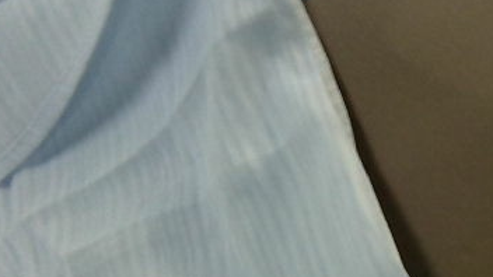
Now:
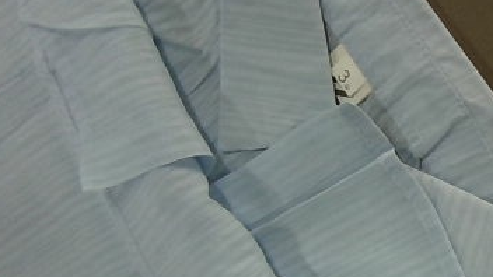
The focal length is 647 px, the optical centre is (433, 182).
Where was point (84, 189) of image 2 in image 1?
out of view
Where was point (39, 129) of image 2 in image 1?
out of view
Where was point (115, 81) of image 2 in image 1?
out of view
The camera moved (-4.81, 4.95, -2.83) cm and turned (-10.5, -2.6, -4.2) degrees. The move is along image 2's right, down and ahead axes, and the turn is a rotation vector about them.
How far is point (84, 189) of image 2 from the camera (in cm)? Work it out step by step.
Match in image 1: out of view, so can't triangulate
Depth ≈ 31.9 cm
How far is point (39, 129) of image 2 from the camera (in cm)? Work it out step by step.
Match in image 1: out of view, so can't triangulate
Depth ≈ 32.4 cm
